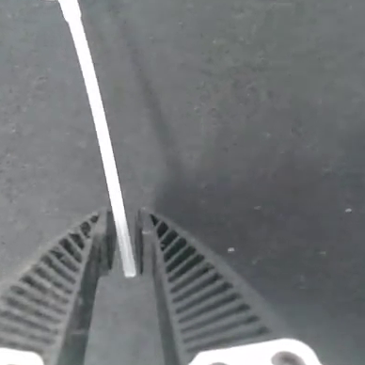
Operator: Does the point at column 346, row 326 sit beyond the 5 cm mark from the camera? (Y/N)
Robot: Y
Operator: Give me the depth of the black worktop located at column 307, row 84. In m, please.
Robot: That's 0.12 m.
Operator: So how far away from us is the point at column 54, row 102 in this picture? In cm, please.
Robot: Estimated at 14 cm.
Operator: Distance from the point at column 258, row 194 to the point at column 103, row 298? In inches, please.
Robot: I get 2 in.
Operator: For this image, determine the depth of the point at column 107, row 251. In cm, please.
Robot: Depth: 12 cm.
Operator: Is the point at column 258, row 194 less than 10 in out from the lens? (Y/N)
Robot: Y
